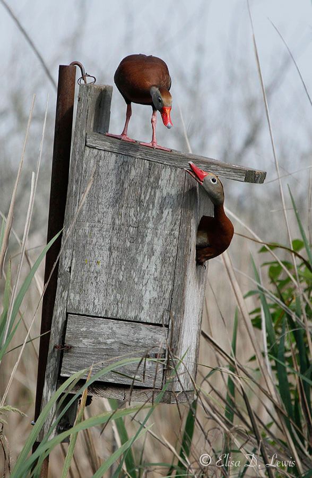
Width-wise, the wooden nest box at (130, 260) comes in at 0.33 m.
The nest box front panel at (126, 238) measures 0.23 m across.
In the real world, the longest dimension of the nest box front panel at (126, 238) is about 0.36 m.
